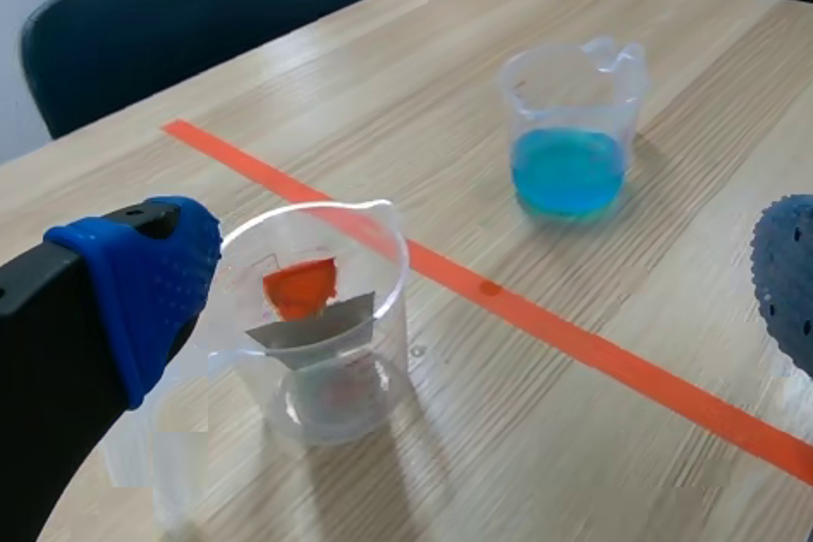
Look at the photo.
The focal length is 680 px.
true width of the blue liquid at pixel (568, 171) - 7.2 centimetres
